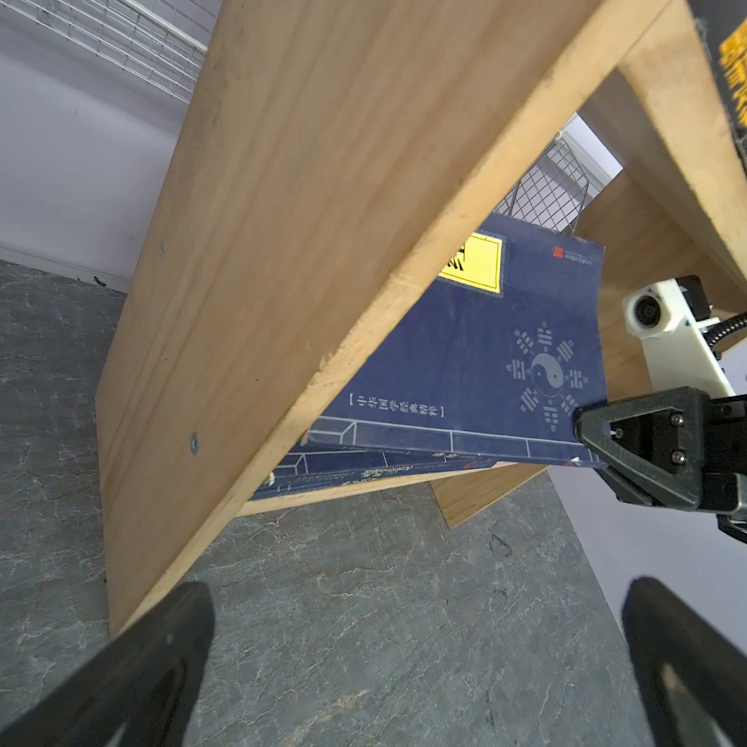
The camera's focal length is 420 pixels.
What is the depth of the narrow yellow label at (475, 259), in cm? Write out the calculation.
Real size ≈ 3.1 cm
Edges: (469, 286), (482, 234)
Size in pixels = √((482 − 469)² + (286 − 234)²) = 54 px
Distance from the camera = focal length × real size ÷ size in pixels = 420 × 3.1 ÷ 54 = 24.1 cm
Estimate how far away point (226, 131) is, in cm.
20.6
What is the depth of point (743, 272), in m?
0.21
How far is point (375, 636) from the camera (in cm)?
42.4
